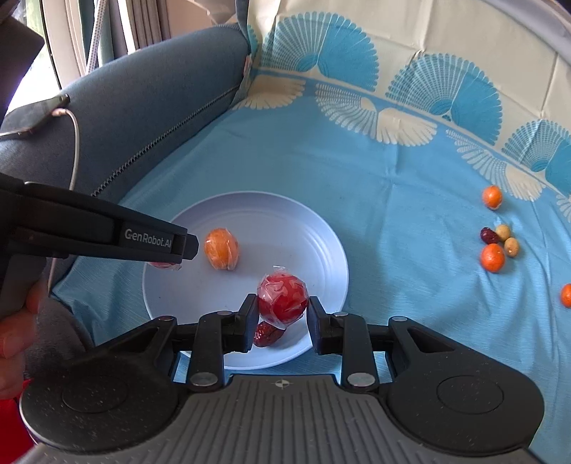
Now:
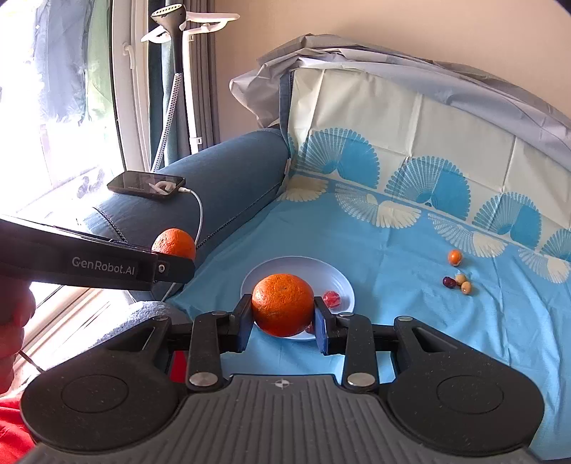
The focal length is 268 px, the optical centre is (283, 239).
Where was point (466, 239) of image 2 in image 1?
[498, 171]
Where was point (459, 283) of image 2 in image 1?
[502, 238]
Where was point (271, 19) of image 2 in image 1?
out of view
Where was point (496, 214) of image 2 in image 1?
[531, 144]
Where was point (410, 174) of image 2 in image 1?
[423, 74]
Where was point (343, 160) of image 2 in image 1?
[326, 53]
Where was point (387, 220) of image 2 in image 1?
[391, 133]
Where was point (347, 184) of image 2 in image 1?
[332, 85]
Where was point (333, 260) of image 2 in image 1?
[313, 196]
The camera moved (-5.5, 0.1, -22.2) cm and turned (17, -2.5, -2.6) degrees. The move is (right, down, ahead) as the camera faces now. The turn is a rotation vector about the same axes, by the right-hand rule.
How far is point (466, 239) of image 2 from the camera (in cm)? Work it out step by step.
Same point in image 1: (498, 171)
Lens distortion: too large to triangulate
Depth by eye ≈ 62.7 cm
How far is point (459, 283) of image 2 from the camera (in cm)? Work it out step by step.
Same point in image 1: (502, 238)
Lens distortion: too large to triangulate
Depth by eye ≈ 48.9 cm
